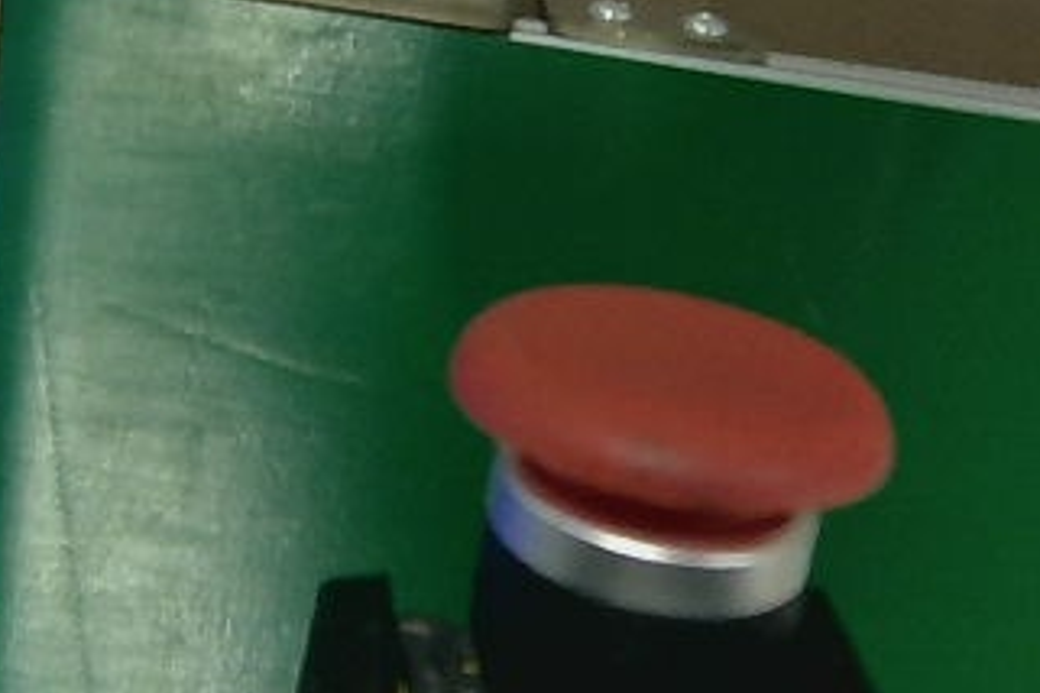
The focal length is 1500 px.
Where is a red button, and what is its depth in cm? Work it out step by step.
Position in the image: (652, 399)
Edge pixels: (456, 358), (893, 451)
Size in pixels = √((893 - 456)² + (451 - 358)²) = 447 px
Actual size ≈ 4.0 cm
Distance from the camera = focal length · actual size / size in pixels = 1500 · 4.0 / 447 = 13.4 cm
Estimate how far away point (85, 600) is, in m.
0.247
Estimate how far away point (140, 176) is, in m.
0.231
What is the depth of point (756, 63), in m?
0.228
